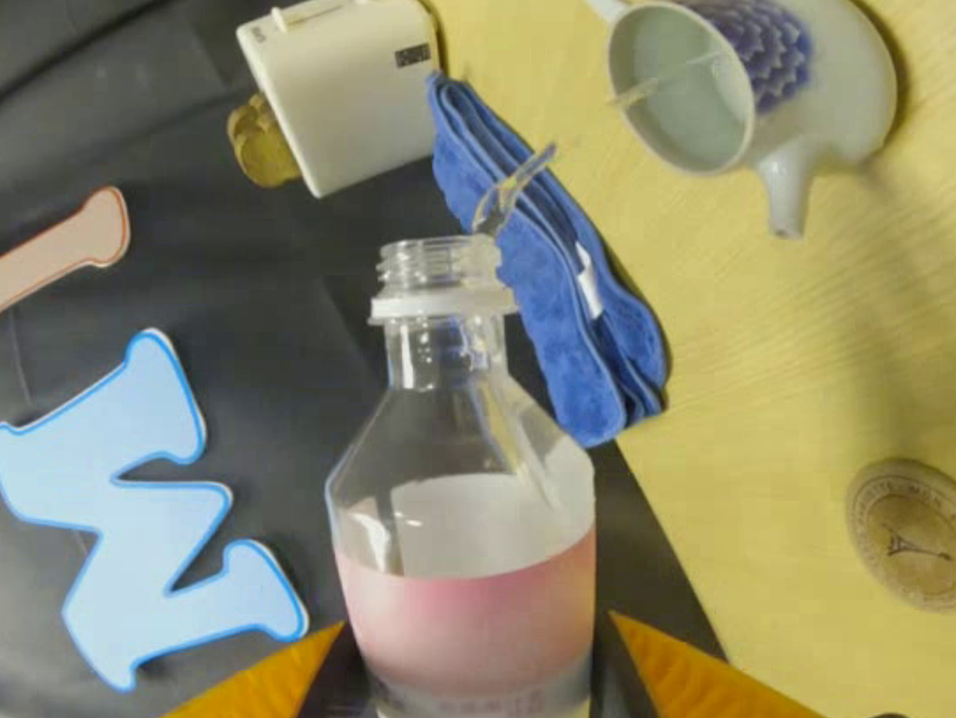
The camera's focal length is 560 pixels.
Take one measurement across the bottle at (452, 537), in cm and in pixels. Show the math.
True span: about 5.2 cm
Endpoints: (334, 537), (593, 537)
Span in pixels = 593 - 334 = 259 px
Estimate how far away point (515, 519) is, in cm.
10.1
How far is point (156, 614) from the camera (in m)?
0.482
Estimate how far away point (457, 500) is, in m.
0.100
